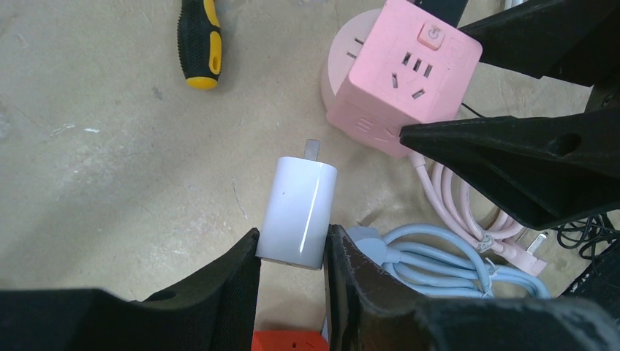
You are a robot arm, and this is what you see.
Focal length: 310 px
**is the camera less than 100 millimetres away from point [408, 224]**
No

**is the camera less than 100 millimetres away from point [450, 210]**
No

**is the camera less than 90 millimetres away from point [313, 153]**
No

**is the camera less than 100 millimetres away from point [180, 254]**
No

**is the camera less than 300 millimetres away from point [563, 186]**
Yes

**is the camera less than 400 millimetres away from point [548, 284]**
Yes

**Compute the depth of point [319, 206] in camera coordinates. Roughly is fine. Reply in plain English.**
126 millimetres from the camera.

